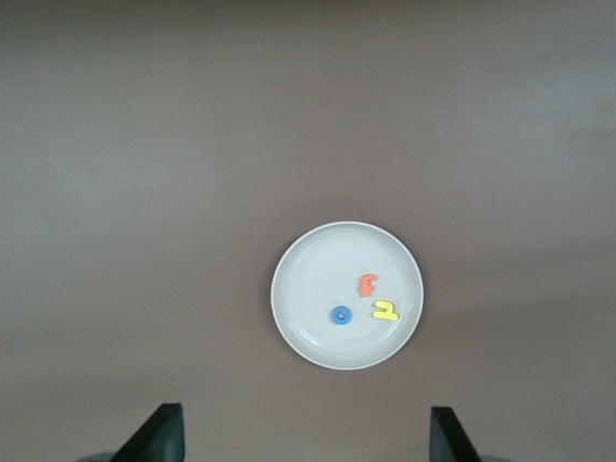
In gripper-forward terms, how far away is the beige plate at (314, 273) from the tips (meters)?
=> Along the gripper's pointing direction, the beige plate at (314, 273) lies ahead of the fingertips by 0.400m.
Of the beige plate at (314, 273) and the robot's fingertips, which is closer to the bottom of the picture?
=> The robot's fingertips are closer to the bottom edge than the beige plate at (314, 273).
